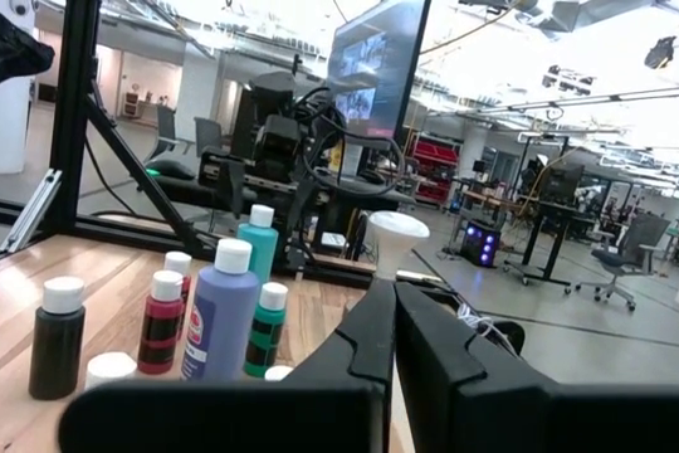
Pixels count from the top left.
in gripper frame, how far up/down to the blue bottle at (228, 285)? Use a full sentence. The up/down offset of the blue bottle at (228, 285) from the tool axis, in the end effector's frame, is 97 mm down.
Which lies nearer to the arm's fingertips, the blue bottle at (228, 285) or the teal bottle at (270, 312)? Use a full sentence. Of the blue bottle at (228, 285) and the teal bottle at (270, 312), the one with less distance to the fingertips is the blue bottle.
